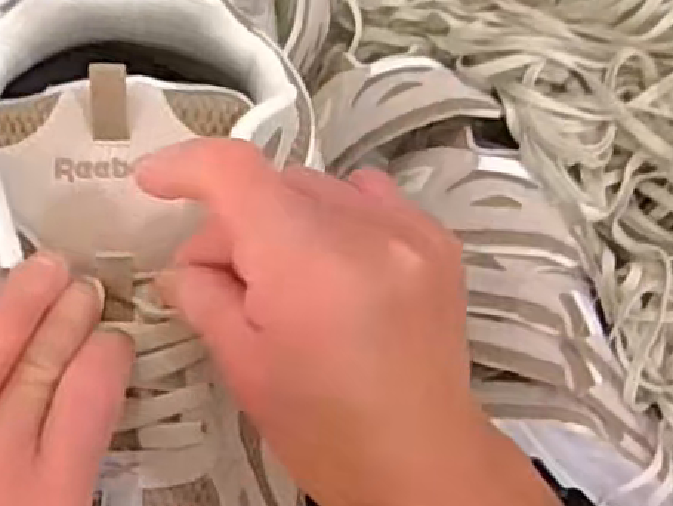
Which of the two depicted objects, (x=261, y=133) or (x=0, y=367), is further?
(x=261, y=133)

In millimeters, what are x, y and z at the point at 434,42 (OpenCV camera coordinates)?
(65, -141, 645)

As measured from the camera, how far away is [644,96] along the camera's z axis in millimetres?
604

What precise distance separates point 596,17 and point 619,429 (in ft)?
0.862

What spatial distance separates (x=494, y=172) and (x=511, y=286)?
3.01 inches

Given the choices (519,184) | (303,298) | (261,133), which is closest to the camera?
(303,298)

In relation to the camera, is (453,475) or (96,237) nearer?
(453,475)

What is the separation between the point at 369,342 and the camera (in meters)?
0.227

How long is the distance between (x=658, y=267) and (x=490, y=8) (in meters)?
0.203

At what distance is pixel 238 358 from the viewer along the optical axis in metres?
0.234

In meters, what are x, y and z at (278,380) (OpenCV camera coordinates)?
(-0.014, 0.032, 0.231)

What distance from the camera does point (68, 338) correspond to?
267 millimetres

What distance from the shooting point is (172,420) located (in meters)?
0.295

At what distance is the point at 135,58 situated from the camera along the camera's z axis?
1.185 feet

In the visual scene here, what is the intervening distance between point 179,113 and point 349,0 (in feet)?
1.361

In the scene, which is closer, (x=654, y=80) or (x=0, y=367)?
(x=0, y=367)

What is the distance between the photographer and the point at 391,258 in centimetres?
22.6

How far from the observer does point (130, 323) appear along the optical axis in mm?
293

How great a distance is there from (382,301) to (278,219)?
0.105ft

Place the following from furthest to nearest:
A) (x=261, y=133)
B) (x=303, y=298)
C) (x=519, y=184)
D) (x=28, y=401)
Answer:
(x=519, y=184), (x=261, y=133), (x=28, y=401), (x=303, y=298)

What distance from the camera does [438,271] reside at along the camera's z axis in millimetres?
237

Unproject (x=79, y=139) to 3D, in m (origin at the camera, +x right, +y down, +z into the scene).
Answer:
(-0.081, -0.035, 0.291)

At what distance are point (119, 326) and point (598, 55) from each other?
404mm
